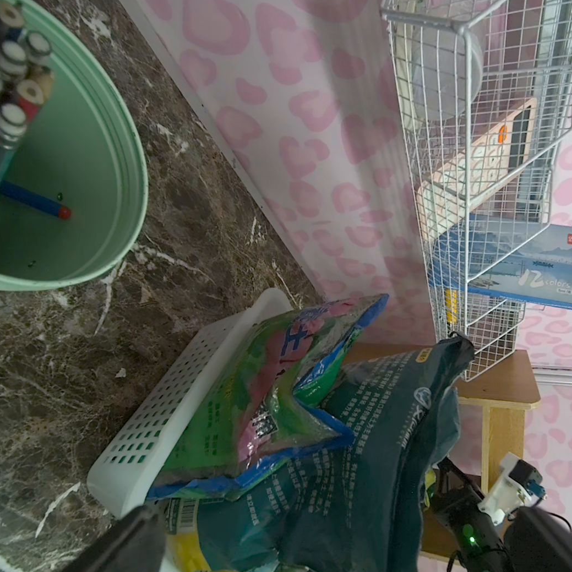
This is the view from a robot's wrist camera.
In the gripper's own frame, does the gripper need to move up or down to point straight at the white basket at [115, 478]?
down
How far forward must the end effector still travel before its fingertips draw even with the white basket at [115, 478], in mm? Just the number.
136
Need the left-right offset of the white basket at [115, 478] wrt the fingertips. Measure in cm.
left 16.8
